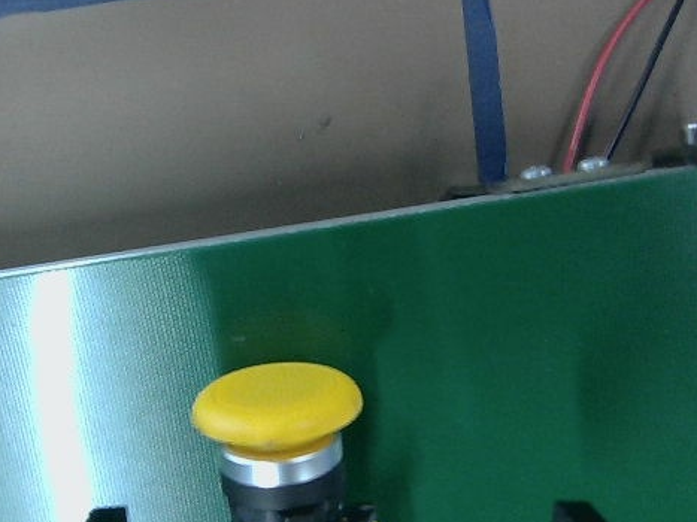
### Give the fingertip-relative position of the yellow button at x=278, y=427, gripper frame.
left 1.3 centimetres, up 2.3 centimetres and back 0.2 centimetres

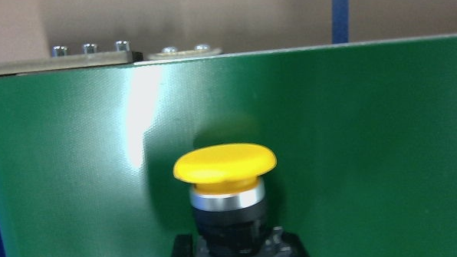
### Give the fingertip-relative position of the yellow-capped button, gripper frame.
left 0.7 centimetres, up 4.6 centimetres and back 1.9 centimetres

